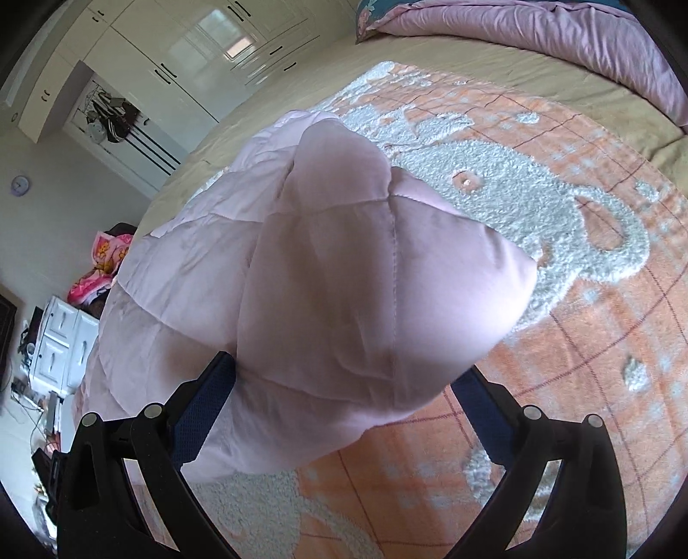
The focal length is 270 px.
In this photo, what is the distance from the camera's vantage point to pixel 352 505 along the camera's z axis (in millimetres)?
115

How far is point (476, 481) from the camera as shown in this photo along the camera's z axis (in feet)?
0.294

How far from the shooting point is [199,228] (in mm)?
155

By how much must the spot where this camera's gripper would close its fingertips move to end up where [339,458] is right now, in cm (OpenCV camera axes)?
(-0.3, 7.1, 0.6)

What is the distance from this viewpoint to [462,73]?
26.0 centimetres

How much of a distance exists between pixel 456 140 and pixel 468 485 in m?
0.256

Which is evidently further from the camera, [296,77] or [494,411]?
[296,77]

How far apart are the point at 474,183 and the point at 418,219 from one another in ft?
0.403

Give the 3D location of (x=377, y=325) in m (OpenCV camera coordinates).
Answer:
(0.011, 0.013, 0.081)

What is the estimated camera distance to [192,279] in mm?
130

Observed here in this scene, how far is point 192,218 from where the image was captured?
175 millimetres

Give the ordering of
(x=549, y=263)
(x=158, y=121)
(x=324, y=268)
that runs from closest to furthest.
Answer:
(x=324, y=268) → (x=549, y=263) → (x=158, y=121)

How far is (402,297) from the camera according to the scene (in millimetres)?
80

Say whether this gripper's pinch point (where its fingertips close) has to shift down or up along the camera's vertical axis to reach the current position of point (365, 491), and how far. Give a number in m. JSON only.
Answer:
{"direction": "down", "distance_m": 0.084}

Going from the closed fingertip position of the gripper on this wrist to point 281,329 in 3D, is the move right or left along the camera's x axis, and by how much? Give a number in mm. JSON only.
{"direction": "left", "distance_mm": 24}

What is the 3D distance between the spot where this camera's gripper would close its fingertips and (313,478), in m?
0.093

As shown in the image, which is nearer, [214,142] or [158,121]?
[214,142]

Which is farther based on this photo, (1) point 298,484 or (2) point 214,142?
(2) point 214,142

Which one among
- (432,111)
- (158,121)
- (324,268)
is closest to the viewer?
(324,268)

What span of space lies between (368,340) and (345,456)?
10.2 centimetres

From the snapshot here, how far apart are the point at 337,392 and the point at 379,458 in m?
0.076

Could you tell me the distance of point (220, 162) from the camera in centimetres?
59.8

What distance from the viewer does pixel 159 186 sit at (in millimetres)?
2497

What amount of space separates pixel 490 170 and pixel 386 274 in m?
0.152

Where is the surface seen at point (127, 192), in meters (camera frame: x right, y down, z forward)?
(-2.503, -1.046, 2.182)

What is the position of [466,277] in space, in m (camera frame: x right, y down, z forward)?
(0.039, -0.002, 0.077)

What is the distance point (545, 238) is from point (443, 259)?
101 mm
